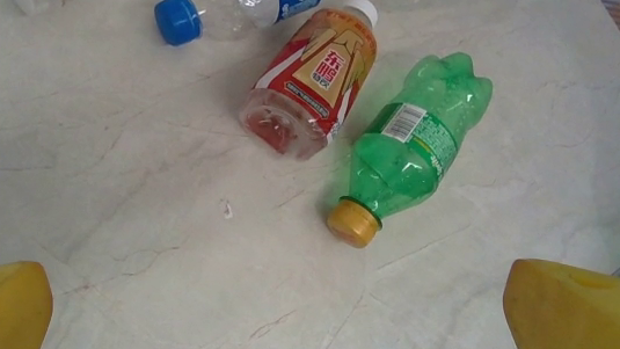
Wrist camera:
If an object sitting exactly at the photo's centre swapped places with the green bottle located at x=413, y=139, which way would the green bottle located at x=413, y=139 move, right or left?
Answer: left
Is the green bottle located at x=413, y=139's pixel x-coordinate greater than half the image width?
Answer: yes
